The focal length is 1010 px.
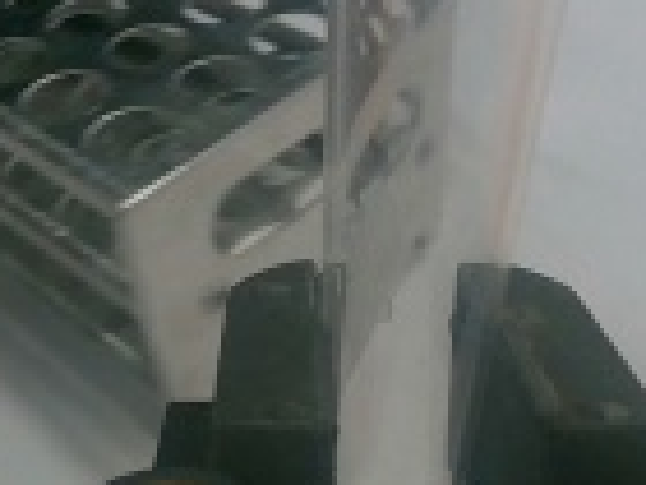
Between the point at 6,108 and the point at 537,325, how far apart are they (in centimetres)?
16.3

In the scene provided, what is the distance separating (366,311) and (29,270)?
198 mm

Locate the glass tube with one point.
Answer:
(431, 242)

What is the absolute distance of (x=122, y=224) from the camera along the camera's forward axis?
19.6 cm

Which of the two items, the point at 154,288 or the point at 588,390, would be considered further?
the point at 154,288

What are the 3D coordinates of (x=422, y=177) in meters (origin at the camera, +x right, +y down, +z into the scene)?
(0.007, -0.004, 0.073)

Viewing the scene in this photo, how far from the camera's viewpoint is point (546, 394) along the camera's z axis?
0.258 feet

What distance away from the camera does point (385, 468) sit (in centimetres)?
8.9

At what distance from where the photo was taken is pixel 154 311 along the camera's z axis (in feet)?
0.698

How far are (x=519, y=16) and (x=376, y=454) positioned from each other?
0.040 metres

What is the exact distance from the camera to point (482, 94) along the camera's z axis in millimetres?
70

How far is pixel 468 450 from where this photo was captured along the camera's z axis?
9.0 centimetres

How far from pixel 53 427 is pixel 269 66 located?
10.3 centimetres

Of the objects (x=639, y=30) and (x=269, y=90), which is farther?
(x=639, y=30)

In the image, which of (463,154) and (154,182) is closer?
(463,154)

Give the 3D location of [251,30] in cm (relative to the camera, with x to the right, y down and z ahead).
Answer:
(-1.6, -4.8, 23.6)

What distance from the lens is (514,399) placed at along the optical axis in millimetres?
82

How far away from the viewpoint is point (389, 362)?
0.082m
